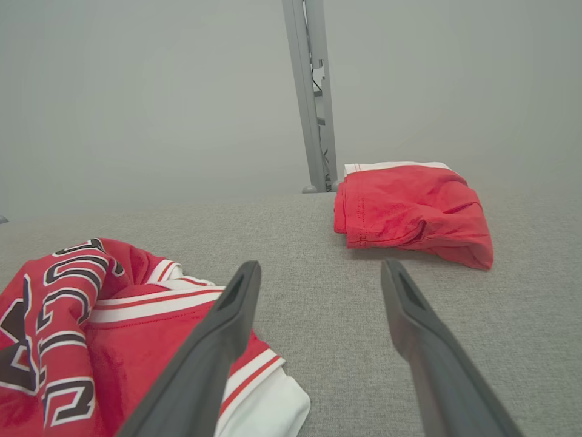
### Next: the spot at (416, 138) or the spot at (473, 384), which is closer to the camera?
The spot at (473, 384) is closer to the camera.

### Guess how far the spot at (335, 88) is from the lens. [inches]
Looks like 24.6 inches.

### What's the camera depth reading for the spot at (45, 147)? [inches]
I'd say 31.1 inches.

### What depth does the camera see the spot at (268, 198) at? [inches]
Somewhere near 17.8 inches.

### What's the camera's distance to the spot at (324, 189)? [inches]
Roughly 29.4 inches.

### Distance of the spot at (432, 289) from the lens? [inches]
I'd say 9.2 inches.

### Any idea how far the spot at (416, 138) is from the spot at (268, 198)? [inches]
Around 15.3 inches.

